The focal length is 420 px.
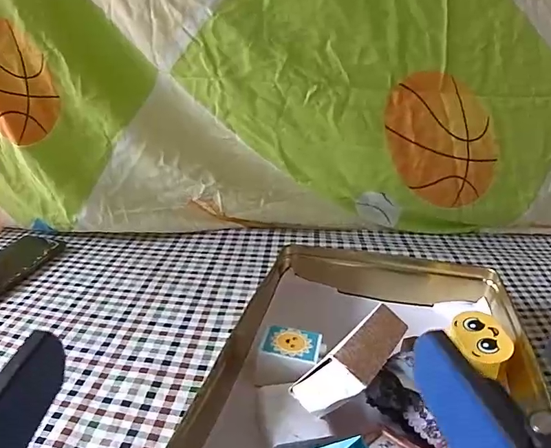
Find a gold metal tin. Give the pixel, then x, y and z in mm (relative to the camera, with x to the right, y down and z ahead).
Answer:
(249, 334), at (-17, 76, 282)

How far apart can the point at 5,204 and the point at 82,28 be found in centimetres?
25.1

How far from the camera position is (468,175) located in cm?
46.5

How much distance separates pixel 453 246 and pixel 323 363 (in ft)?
1.15

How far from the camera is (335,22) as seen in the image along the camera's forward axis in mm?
400

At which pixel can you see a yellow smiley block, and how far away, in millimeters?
(479, 336), 266 millimeters

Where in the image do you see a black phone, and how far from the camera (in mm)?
[1, 270], 387 mm

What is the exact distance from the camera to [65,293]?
369 mm

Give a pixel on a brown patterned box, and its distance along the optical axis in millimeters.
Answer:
(353, 359), 204 millimeters

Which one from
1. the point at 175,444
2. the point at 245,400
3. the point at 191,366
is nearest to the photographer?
the point at 175,444

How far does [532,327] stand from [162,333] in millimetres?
334

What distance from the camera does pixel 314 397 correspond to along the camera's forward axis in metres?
0.21

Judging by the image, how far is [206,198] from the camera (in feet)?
1.62

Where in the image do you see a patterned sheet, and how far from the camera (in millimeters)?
(284, 5), 392 millimeters

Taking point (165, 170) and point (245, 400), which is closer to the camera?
point (245, 400)

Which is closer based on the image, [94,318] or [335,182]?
[94,318]

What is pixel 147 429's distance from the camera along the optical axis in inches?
9.07

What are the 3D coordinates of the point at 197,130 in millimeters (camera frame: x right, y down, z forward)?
(-88, -105, 460)

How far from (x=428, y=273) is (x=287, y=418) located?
19.5 centimetres

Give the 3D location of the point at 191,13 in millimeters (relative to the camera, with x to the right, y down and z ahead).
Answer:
(-84, -219, 392)

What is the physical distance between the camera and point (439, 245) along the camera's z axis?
0.49m

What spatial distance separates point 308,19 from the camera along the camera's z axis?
0.40 m

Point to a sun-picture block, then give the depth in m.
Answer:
[289, 344], 0.262 m
